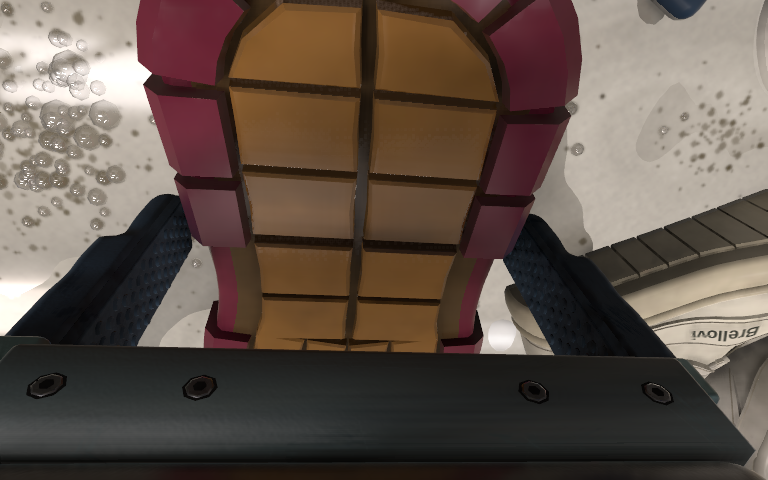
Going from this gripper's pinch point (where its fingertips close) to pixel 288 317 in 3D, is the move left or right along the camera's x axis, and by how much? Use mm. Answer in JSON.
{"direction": "left", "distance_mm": 23}

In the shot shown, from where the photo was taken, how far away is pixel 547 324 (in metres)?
0.134

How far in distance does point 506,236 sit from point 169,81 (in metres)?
0.095

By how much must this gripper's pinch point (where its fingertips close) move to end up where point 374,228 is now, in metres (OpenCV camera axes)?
(0.008, 0.000, -0.034)

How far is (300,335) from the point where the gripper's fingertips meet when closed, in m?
0.044

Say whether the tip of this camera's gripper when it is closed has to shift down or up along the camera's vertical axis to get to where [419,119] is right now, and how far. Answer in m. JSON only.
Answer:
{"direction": "up", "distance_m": 0.023}

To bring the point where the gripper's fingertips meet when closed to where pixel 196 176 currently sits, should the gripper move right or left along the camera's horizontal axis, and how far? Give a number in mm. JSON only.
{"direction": "left", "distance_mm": 38}

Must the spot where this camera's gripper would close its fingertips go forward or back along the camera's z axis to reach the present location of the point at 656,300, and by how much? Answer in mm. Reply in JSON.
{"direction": "forward", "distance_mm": 65}

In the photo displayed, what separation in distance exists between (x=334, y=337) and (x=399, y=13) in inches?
4.63

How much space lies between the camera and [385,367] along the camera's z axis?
7.4cm

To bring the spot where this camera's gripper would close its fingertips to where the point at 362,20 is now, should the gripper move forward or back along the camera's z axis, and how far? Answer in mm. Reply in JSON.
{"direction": "back", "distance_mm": 71}

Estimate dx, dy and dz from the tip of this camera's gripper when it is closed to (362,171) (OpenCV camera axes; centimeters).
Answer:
(0.5, -1.4, -4.3)

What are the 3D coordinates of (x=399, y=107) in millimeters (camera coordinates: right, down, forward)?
(3, -29, 102)

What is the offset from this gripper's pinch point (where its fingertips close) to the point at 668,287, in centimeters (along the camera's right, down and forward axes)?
(14.9, 2.7, 6.4)

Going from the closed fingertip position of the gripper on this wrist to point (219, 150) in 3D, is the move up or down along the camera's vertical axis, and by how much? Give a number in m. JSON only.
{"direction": "up", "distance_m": 0.017}

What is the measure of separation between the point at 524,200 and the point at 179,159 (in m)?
0.089

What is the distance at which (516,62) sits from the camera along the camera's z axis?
9.5 cm

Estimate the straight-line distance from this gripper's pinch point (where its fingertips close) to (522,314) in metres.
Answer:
0.126

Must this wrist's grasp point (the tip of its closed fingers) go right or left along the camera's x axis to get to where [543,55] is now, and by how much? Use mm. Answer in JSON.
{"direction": "right", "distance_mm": 43}

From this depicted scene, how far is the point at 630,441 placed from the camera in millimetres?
66
